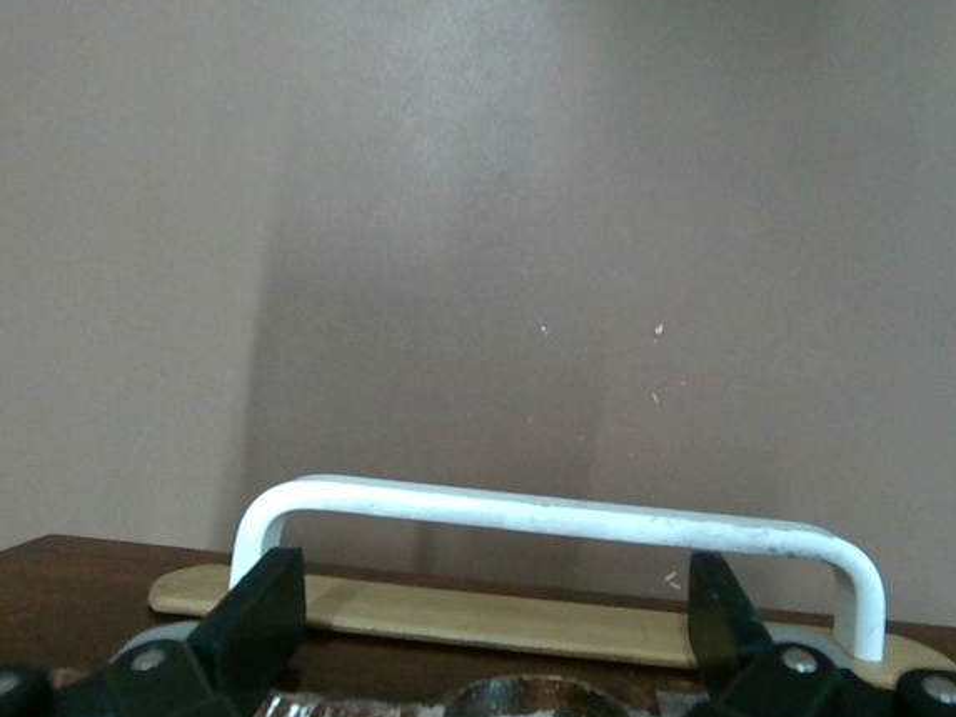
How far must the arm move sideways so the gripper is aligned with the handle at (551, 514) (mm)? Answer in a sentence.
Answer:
Compared with the fingertips, the handle at (551, 514) sits off to the side by 13 millimeters right.
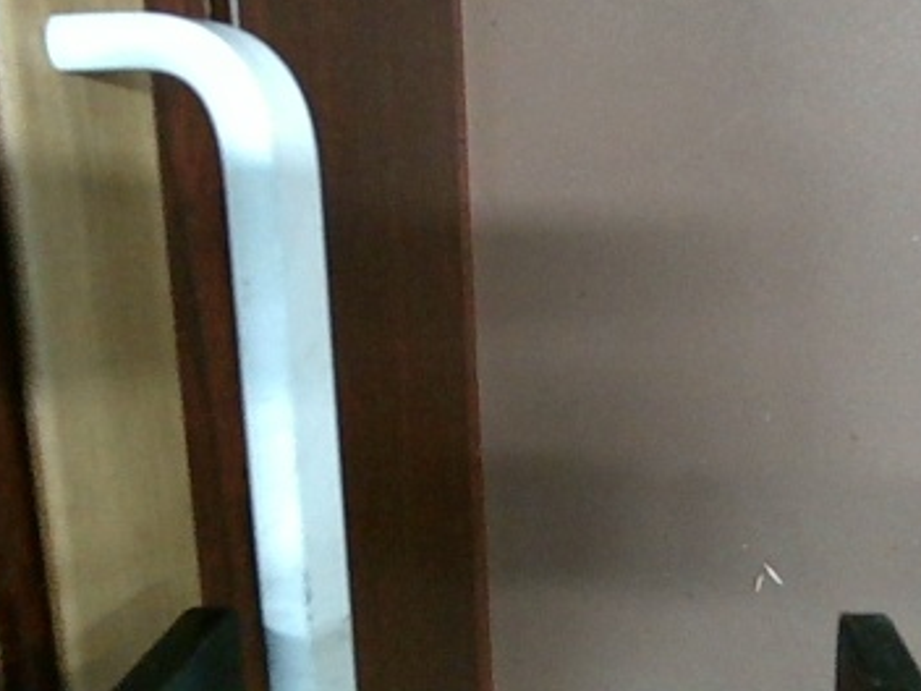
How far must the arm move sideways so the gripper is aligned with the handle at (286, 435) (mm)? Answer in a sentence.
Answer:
Compared with the fingertips, the handle at (286, 435) sits off to the side by 32 millimeters left.
